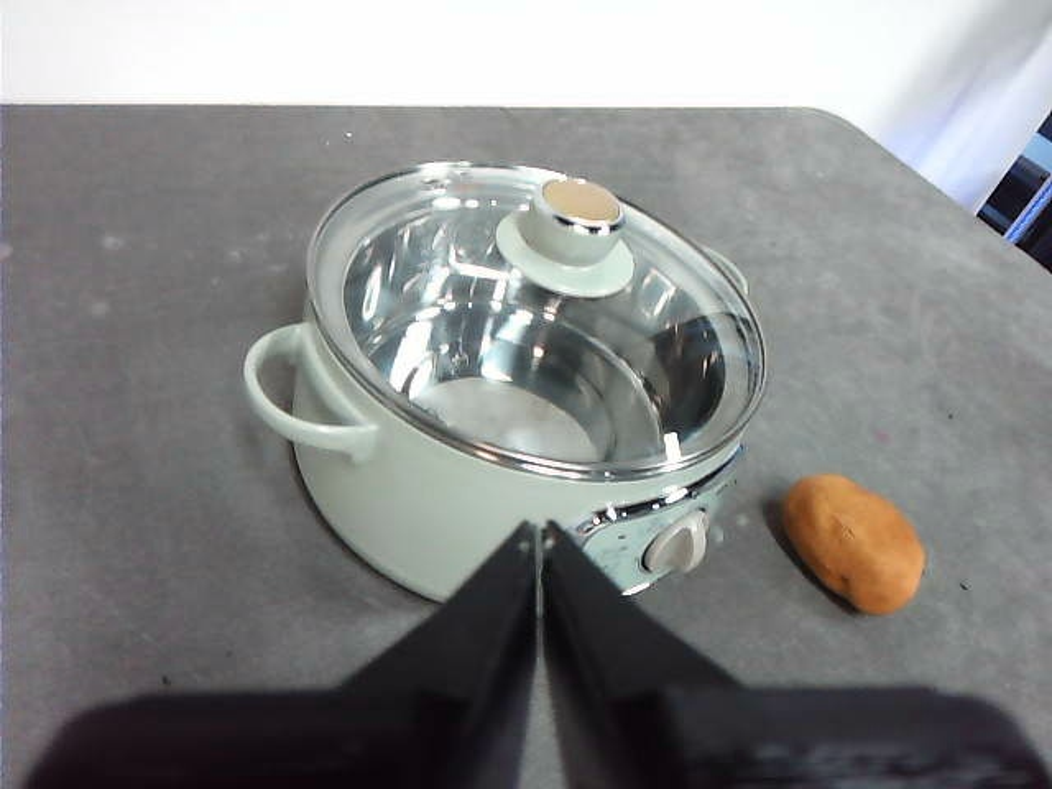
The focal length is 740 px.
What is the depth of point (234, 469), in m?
0.431
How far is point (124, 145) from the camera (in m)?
0.627
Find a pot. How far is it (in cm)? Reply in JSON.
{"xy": [516, 352], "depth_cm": 50.3}
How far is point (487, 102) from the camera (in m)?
0.844
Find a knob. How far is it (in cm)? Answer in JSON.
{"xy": [678, 549], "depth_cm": 35.5}
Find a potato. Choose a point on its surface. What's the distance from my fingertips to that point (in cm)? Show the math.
Where the fingertips would meet: at (537, 546), depth ≈ 13.3 cm
Potato: at (845, 530), depth ≈ 45.1 cm
Forward = object depth - fingertip depth = 45.1 - 13.3 = 31.8 cm
Right of the fingertips ≈ 18.5 cm
Down from the fingertips ≈ 5.4 cm
Total distance = √(forward² + right² + down²) = √(31.8² + 18.5² + 5.4²) = 37.2 cm
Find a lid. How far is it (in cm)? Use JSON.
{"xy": [520, 313], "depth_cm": 48.6}
